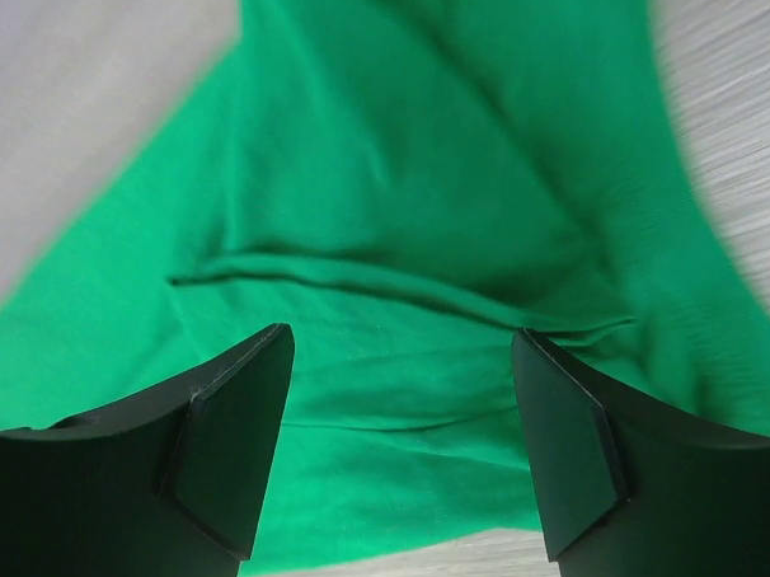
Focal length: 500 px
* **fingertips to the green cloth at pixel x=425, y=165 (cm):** 6.2
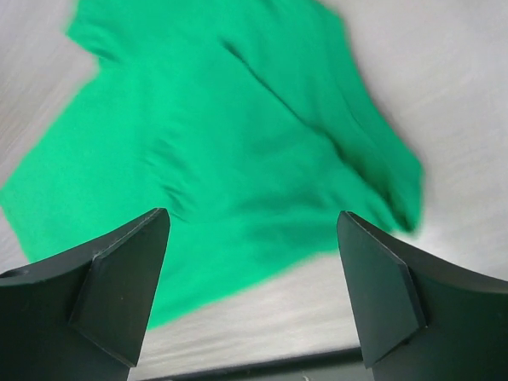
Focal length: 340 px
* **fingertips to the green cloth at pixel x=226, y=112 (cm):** 19.4
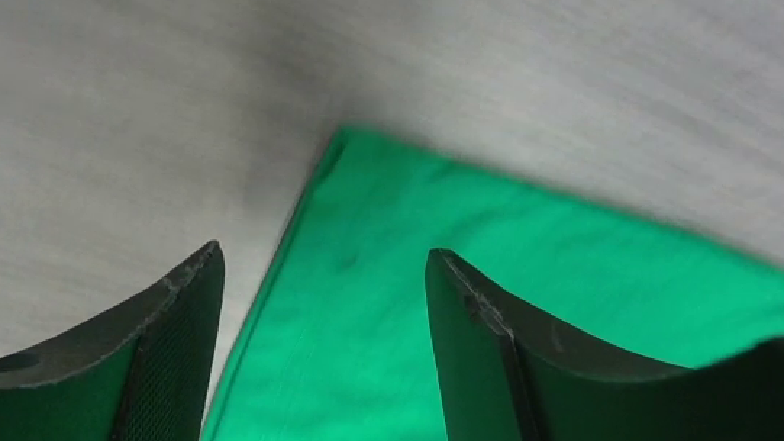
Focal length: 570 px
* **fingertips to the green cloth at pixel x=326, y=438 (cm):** 8.9
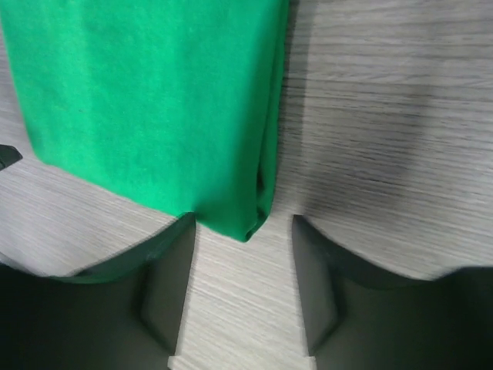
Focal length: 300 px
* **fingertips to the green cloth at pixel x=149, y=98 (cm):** 8.0
